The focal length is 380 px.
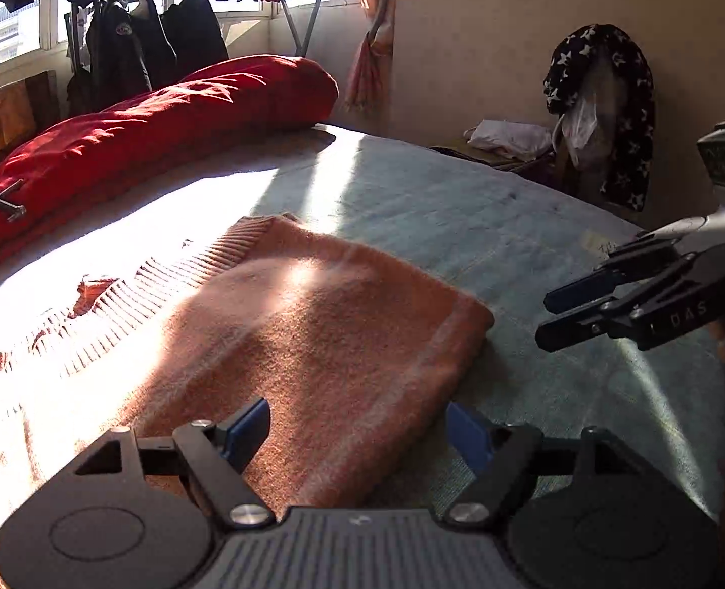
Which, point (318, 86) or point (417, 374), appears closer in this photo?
point (417, 374)

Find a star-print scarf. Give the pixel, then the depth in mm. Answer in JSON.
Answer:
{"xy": [634, 102], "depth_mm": 773}

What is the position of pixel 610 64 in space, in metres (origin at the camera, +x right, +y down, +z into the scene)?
(0.700, -0.667, 0.741)

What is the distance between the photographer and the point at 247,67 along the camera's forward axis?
2.485 ft

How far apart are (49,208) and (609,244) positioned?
0.826 metres

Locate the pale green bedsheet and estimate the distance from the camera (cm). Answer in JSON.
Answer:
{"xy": [464, 213], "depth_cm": 44.8}

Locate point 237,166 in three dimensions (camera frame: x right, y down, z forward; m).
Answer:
(-0.210, -0.218, 0.585)

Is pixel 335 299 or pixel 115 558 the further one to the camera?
pixel 335 299

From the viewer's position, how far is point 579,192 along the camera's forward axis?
106.7cm

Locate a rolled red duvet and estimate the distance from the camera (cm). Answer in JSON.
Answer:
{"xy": [138, 122], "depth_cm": 51.9}

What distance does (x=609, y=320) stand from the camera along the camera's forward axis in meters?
0.157

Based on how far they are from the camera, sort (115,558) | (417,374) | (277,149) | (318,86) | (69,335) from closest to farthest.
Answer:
1. (115,558)
2. (417,374)
3. (69,335)
4. (277,149)
5. (318,86)

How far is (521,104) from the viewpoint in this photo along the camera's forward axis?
130.9 centimetres

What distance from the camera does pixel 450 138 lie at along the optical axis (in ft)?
5.298

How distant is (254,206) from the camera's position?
0.440 m

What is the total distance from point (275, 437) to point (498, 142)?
3.987 feet

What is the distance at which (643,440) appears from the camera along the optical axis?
182 millimetres

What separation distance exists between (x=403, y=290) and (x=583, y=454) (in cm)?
18.3

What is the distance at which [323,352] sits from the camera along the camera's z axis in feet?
0.692

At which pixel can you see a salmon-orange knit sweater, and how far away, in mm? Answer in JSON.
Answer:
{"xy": [313, 319], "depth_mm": 225}

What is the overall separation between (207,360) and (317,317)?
2.78 inches
